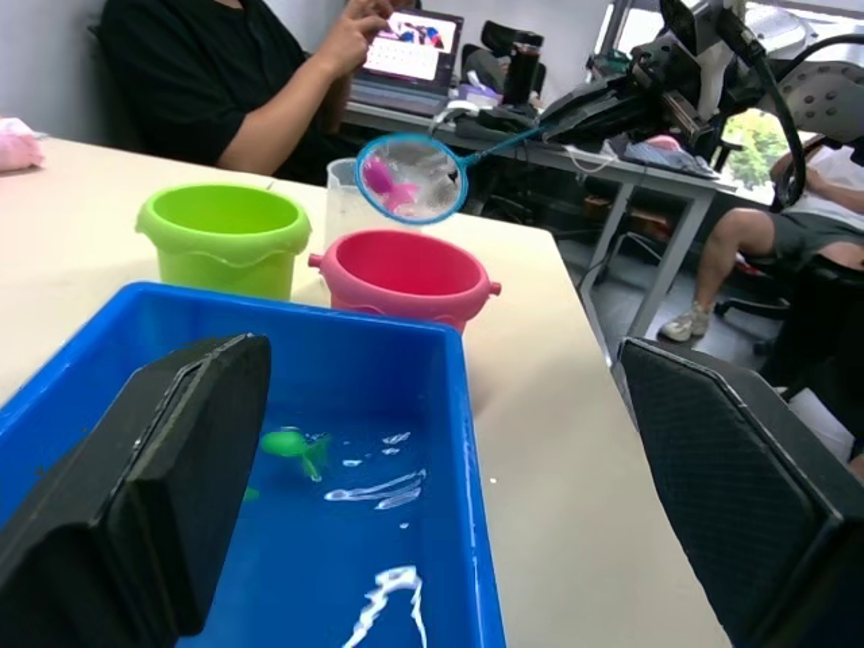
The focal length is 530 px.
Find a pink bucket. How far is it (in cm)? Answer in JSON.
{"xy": [412, 276], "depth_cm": 42.0}
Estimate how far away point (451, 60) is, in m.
1.397
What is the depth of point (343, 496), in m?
0.286
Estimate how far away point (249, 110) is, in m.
0.931
